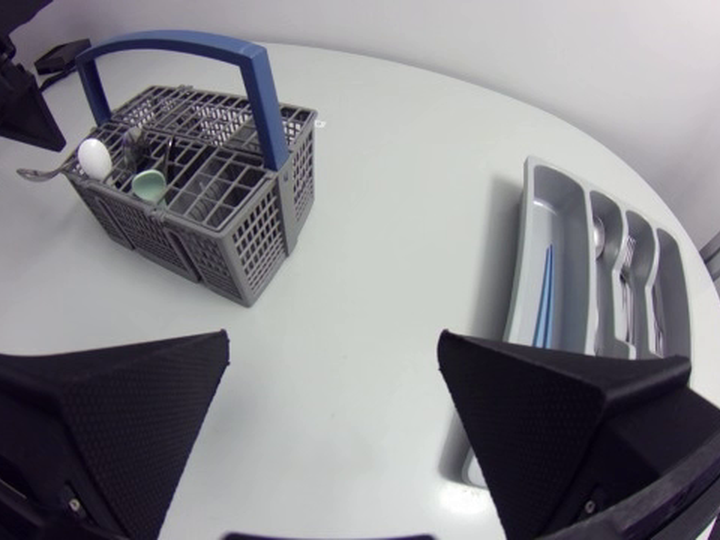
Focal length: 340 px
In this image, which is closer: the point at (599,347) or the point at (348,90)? The point at (599,347).
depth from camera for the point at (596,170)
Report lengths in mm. 470 mm.
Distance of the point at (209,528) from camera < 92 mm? No.
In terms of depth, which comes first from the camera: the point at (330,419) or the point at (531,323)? The point at (330,419).
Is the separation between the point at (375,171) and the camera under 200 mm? No.
